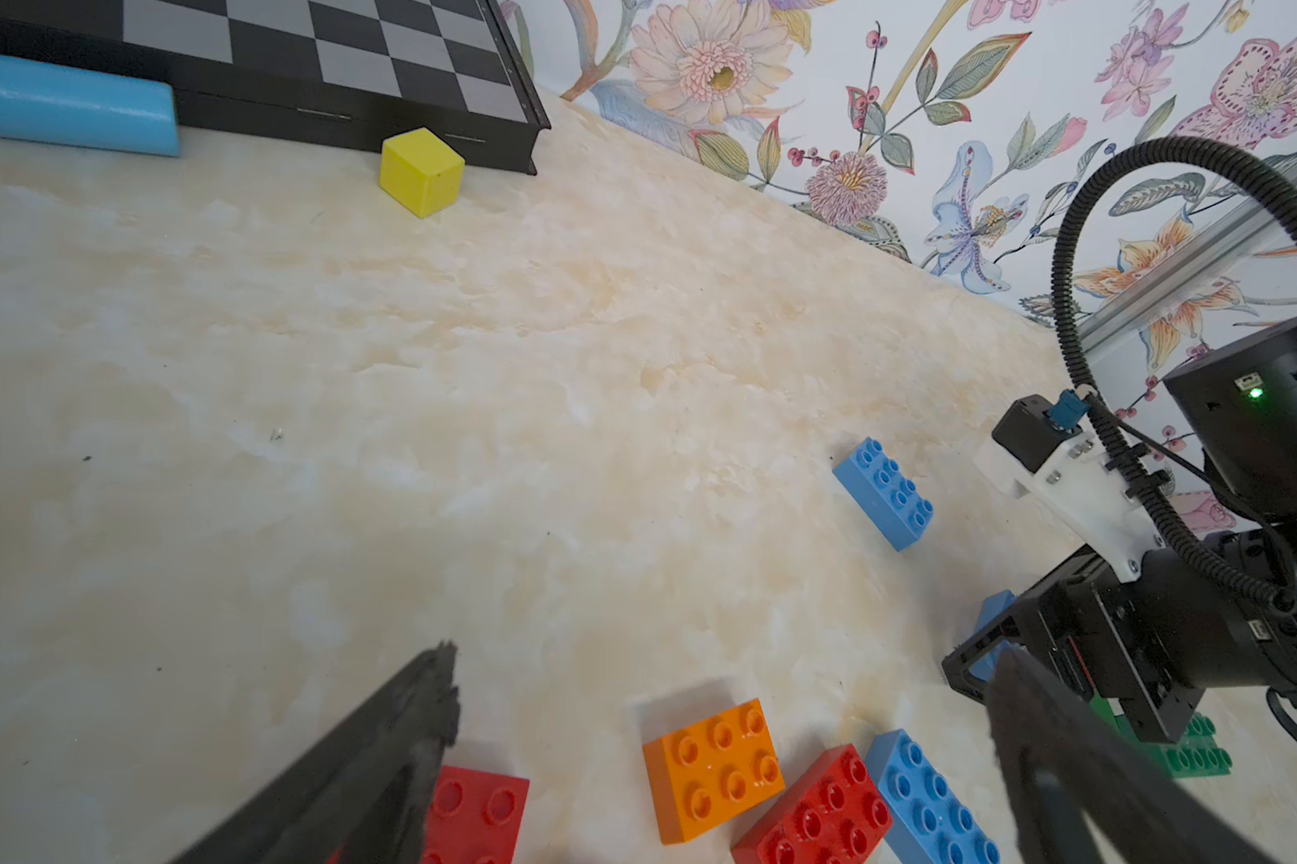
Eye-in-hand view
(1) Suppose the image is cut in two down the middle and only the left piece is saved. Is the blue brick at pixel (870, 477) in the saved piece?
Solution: No.
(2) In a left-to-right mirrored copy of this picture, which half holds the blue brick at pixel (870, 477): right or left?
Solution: Left.
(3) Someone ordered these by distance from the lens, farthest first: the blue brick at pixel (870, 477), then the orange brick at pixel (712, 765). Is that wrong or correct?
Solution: Correct.
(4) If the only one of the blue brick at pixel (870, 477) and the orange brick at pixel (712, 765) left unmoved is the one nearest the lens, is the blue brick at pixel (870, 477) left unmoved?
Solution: No.
